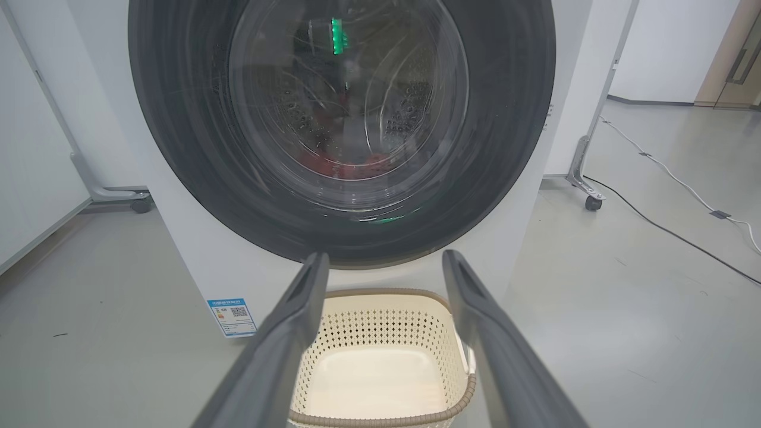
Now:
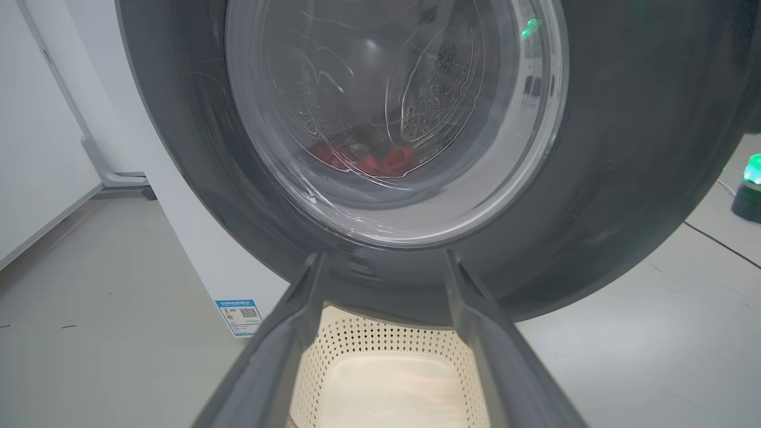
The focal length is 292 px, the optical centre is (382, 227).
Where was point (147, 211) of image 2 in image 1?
[137, 224]
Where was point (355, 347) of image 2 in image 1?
[341, 342]
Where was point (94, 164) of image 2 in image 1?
[82, 179]
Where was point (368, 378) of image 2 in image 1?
[354, 370]
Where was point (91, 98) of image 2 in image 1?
[82, 116]
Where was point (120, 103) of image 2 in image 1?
[126, 117]
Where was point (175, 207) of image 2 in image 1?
[172, 211]
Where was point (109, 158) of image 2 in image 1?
[97, 173]
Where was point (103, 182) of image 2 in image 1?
[92, 196]
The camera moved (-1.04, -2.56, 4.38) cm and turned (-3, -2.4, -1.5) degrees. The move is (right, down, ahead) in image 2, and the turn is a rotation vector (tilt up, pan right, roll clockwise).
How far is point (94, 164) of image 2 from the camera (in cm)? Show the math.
Same point in image 1: (82, 179)
Lens distortion: too large to triangulate
Depth ≈ 87.4 cm
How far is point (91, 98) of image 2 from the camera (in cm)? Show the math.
Same point in image 1: (82, 116)
Lens distortion: too large to triangulate
Depth ≈ 79.2 cm
